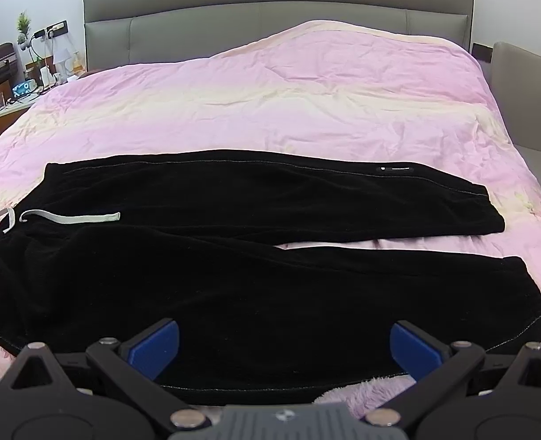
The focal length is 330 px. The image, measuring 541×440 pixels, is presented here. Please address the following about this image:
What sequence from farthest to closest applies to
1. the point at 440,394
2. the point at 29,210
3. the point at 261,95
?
the point at 261,95
the point at 29,210
the point at 440,394

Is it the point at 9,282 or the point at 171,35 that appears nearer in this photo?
the point at 9,282

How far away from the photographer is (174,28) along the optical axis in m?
1.320

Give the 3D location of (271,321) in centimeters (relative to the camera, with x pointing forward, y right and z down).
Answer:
(36.3, 0.1, 11.5)

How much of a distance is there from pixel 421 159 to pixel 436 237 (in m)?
0.214

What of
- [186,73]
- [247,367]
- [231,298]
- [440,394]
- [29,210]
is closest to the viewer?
[440,394]

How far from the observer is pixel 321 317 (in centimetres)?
36.3

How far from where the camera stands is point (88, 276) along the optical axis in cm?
38.2

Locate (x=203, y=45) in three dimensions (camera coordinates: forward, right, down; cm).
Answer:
(132.1, -30.5, -78.9)

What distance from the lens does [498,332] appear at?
1.012ft

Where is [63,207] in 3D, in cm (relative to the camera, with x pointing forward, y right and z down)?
(54.7, -40.0, -3.1)

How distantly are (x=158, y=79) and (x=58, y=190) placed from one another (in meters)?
0.649

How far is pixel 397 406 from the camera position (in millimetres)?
57

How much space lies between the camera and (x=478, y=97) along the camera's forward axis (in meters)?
0.855

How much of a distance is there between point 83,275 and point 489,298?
0.530m

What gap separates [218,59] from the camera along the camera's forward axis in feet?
3.808

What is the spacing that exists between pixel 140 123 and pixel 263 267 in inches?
24.24

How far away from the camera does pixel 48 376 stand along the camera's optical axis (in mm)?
66

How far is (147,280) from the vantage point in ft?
1.321

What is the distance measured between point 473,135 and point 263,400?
78.2 cm

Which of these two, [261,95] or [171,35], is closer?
[261,95]

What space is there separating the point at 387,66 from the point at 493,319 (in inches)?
35.84
